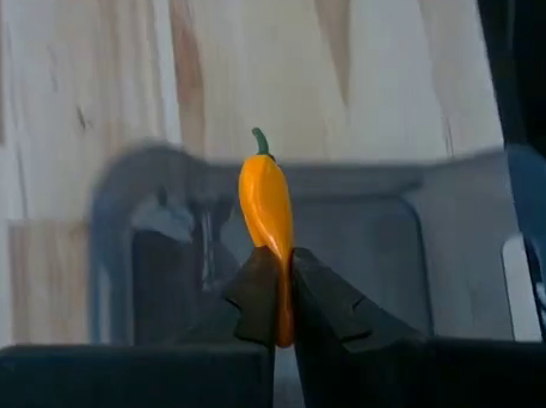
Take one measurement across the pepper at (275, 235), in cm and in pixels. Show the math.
Actual span ~ 1.1 cm
Endpoints: (253, 240), (293, 233)
Span in the image = sqrt((293 - 253)**2 + (240 - 233)**2) = 41 px
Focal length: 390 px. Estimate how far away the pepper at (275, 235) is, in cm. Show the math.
Depth = focal length * actual span / span in the image = 390 * 1.1 / 41 = 10.5 cm
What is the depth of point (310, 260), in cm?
9.6
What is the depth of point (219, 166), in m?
0.217
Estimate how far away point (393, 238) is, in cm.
23.8
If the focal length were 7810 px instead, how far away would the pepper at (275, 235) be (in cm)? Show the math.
Depth = focal length * actual span / span in the image = 7810 * 1.1 / 41 = 209.5 cm
